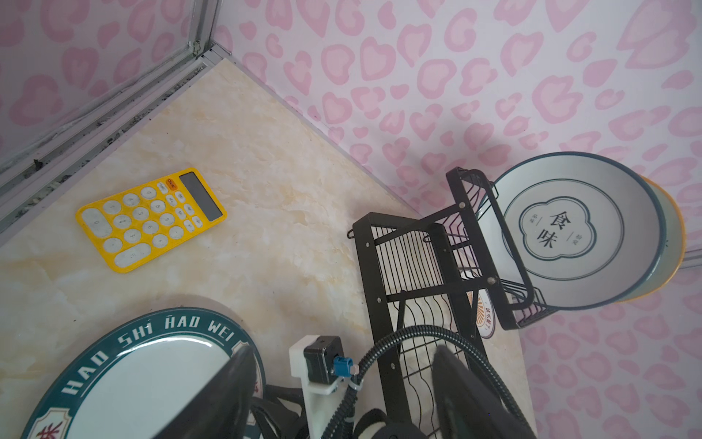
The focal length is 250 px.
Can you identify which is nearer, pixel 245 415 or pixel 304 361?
pixel 245 415

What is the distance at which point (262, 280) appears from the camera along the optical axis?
377 millimetres

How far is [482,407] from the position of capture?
2.48 inches

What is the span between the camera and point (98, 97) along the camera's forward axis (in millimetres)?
373

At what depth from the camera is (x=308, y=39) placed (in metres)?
0.480

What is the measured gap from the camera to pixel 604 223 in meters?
0.304

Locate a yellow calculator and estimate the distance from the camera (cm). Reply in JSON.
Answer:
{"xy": [150, 218], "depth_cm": 30.9}

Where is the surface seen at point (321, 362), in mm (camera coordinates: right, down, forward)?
(-18, 119, 219)

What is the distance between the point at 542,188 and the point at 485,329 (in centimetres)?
48.0

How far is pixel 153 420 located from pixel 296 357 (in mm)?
169

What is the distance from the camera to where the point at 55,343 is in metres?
0.234

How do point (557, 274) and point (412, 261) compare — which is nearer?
point (557, 274)

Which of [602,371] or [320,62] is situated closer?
[320,62]

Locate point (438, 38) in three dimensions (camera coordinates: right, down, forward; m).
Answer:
(0.174, -0.302, 0.436)

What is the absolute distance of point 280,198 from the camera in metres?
0.451

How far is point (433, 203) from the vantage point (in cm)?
71.7

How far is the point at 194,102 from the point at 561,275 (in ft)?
2.018

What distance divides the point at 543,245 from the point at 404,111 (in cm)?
35.4
